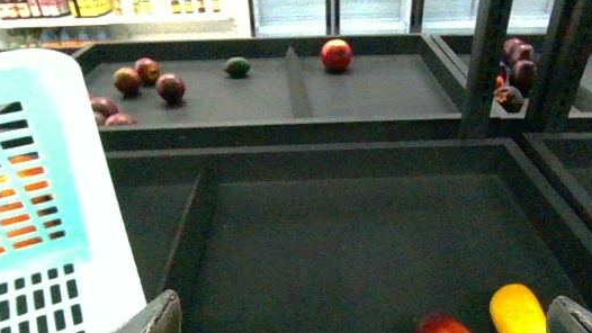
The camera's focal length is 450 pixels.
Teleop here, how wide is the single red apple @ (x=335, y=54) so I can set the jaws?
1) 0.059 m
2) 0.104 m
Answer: 2
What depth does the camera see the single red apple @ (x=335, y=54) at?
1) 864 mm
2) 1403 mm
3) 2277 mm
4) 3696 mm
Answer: 2
